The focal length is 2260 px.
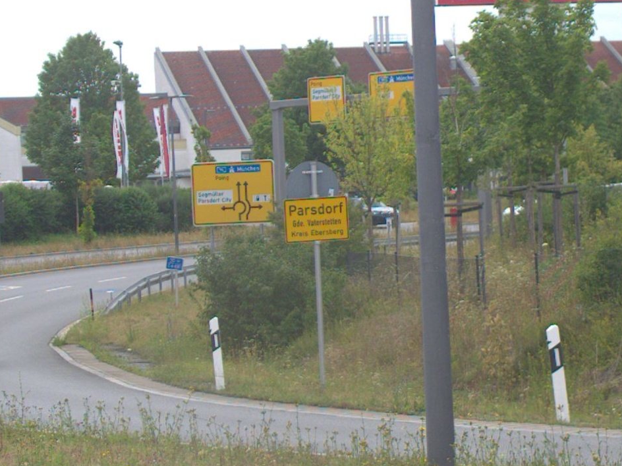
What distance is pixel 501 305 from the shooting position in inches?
1435

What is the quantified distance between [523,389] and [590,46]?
1713 centimetres

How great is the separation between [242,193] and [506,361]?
42176 millimetres

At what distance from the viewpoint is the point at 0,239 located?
8292 millimetres

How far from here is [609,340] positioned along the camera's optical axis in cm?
2964

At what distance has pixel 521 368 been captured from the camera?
99.0 ft

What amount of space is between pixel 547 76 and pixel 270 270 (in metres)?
6.96

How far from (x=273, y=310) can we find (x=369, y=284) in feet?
6.52

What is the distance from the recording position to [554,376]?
27.7 metres

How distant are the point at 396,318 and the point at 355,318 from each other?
227 centimetres

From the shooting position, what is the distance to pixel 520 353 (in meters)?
30.1

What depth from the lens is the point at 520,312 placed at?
32010 mm

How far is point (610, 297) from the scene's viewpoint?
104 ft

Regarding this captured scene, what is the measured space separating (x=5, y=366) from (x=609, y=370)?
21373 mm

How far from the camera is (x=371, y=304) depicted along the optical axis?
44.1 metres

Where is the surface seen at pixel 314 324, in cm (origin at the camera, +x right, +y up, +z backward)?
(6, -175, -4340)

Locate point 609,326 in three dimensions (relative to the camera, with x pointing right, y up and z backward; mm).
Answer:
(4079, -1273, -31026)

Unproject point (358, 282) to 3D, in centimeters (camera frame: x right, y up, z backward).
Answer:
(93, -95, -4365)
